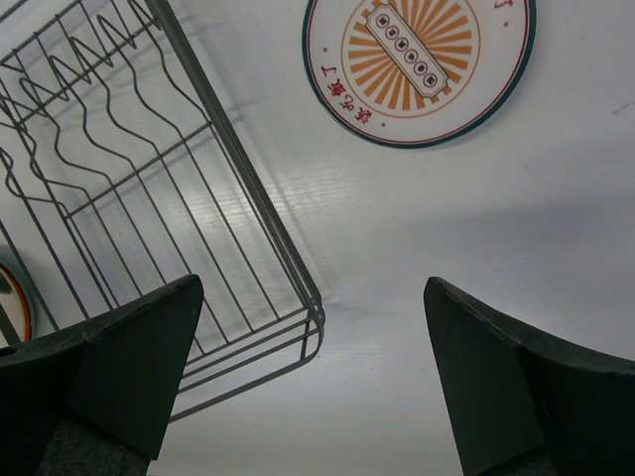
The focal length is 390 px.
* **pixel x=408, y=339 distance from lens:** 36.3 cm
* **pixel x=233, y=278 distance from lens:** 38.9 cm
* **pixel x=229, y=178 distance from lens:** 37.7 cm
* **pixel x=62, y=175 distance from lens:** 41.8 cm
* **pixel x=311, y=261 distance from lens:** 37.2 cm
* **pixel x=115, y=203 distance from lens:** 40.7 cm
* **pixel x=38, y=77 camera depth:** 40.8 cm
